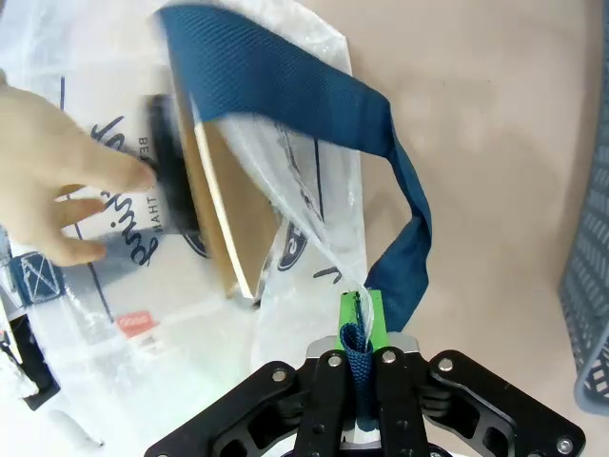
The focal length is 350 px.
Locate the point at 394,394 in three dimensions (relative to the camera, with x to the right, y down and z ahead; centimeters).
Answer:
(2.6, 4.2, 8.5)

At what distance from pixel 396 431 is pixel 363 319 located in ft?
0.193

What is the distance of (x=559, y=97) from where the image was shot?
206 mm

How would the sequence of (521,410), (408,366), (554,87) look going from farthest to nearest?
(554,87), (408,366), (521,410)

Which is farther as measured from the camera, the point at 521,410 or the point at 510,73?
the point at 510,73

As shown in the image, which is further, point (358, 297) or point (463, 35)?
point (463, 35)

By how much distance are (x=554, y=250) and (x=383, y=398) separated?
0.243 m

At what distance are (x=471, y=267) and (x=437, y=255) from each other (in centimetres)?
3.2

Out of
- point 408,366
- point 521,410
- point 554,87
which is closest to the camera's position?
point 521,410

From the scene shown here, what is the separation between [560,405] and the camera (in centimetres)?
24.3

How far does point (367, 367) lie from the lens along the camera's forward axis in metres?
0.105

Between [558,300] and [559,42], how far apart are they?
220mm

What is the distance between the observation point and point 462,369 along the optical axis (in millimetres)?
93

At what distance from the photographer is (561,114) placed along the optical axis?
8.22 inches

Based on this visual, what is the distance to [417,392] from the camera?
97mm

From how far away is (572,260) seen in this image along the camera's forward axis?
0.217 metres

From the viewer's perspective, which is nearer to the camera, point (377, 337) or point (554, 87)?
point (377, 337)

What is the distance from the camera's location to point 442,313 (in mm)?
290

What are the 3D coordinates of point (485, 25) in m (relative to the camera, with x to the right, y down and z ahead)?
(0.156, -0.179, 0.221)

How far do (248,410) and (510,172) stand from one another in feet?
0.854

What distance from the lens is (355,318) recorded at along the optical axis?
129 mm

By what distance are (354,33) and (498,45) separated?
129 millimetres

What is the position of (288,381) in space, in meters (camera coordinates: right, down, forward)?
(-0.003, 0.042, 0.098)
